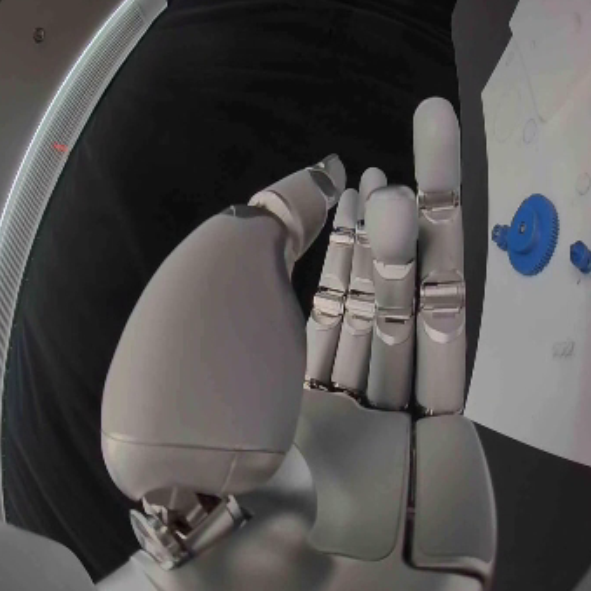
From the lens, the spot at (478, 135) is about 27 centimetres away.
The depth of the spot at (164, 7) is 88 centimetres.
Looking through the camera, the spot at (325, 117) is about 53 centimetres away.
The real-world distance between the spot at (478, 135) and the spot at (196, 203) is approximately 65 centimetres.
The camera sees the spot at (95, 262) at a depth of 66 centimetres.
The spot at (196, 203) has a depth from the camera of 59 centimetres.
